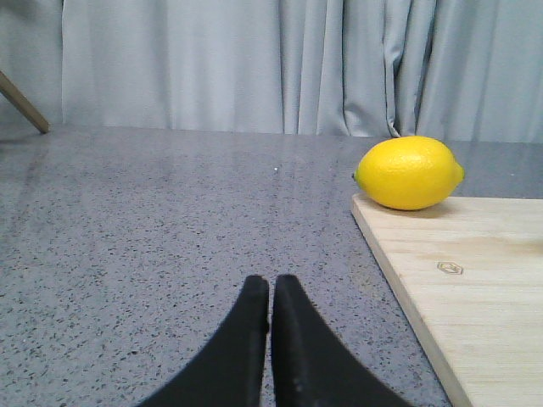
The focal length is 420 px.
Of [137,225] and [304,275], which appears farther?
[137,225]

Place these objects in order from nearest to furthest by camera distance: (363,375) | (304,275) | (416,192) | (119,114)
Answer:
(363,375) → (304,275) → (416,192) → (119,114)

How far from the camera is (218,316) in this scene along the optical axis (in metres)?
0.262

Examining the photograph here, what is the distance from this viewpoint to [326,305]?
0.912 feet

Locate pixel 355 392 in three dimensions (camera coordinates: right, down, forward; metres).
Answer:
(0.013, 0.032, 0.065)

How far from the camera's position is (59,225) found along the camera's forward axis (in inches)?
14.52

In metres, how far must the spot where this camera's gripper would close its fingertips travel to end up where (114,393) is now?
0.135

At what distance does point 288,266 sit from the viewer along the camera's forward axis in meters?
0.321

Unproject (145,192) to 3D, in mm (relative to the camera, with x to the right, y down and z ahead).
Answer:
(-136, 7, 449)

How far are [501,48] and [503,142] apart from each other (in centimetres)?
16.0

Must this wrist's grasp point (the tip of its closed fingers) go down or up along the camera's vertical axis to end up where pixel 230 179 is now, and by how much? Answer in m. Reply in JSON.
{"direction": "up", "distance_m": 0.042}

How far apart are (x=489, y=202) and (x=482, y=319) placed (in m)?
0.208

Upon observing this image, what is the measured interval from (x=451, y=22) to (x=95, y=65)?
0.574 meters

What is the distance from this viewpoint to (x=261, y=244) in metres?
0.352

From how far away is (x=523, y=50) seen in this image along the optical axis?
0.717 m

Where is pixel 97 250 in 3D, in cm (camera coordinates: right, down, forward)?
(-13.8, 5.1, 33.1)

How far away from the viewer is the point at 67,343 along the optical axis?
0.236m

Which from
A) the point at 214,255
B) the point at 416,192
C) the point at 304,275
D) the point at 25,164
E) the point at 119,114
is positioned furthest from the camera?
the point at 119,114

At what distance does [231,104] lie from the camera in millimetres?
718

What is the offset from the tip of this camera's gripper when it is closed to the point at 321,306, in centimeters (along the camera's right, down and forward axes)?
(3.3, 4.6, 16.0)

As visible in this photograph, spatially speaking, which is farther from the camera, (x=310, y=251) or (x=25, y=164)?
(x=25, y=164)

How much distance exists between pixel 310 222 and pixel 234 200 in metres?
0.090

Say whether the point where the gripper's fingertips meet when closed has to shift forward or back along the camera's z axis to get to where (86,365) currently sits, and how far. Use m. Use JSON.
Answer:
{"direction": "forward", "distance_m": 0.105}

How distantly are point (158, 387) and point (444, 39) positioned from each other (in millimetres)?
663

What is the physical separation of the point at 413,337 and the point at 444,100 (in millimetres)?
569

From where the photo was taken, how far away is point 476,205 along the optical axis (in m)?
0.408

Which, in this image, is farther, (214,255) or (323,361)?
(214,255)
